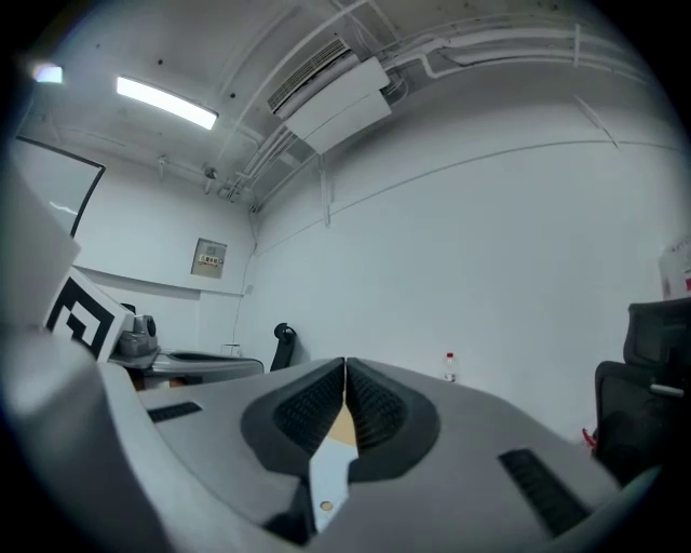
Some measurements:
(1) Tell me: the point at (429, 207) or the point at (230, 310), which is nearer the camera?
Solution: For the point at (429, 207) versus the point at (230, 310), closer to the camera is the point at (429, 207).
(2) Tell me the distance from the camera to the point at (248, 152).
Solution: The photo places the point at (248, 152) at a depth of 5.6 ft.
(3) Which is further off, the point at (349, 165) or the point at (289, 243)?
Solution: From the camera's viewpoint, the farther of the point at (349, 165) and the point at (289, 243) is the point at (289, 243).
